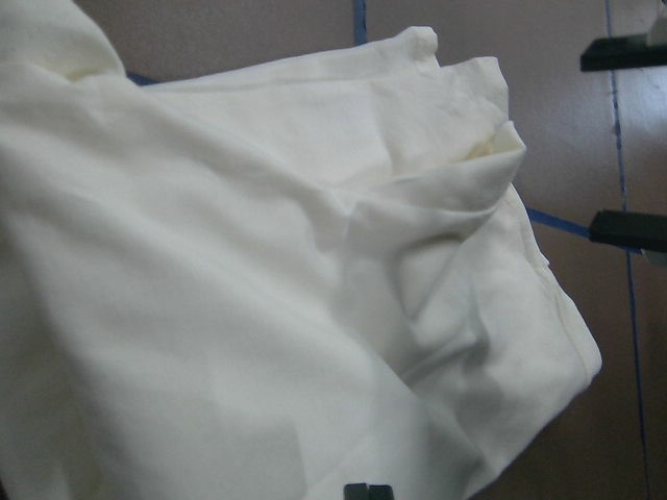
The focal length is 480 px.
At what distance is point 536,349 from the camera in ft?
1.107

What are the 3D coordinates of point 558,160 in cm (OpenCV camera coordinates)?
(19.6, -8.1, 42.5)

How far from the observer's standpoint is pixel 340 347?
8.11 inches

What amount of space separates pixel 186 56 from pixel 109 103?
47mm

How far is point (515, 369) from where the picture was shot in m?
0.318

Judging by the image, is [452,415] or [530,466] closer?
[452,415]

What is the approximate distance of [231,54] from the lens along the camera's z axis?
0.216 m

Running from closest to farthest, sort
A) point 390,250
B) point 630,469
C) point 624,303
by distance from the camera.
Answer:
point 390,250
point 630,469
point 624,303

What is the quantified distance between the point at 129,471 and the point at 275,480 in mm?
52

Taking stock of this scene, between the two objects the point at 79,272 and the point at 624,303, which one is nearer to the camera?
the point at 79,272

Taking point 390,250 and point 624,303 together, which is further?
point 624,303

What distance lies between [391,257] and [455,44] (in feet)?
0.581

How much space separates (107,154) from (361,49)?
159 millimetres

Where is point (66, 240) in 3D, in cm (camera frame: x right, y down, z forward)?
(-8.5, -0.4, 15.3)

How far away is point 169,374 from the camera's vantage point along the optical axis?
15.8 cm

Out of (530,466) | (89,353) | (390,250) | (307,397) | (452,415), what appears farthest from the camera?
(530,466)

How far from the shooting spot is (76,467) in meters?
0.157

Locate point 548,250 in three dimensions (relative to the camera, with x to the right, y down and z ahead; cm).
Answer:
(17.5, -0.2, 39.4)

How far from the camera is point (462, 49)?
0.343 metres

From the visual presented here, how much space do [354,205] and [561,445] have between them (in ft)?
0.893

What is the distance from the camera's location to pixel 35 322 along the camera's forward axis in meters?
0.154

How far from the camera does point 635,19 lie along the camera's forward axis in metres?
0.626

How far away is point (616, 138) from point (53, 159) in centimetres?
55.4
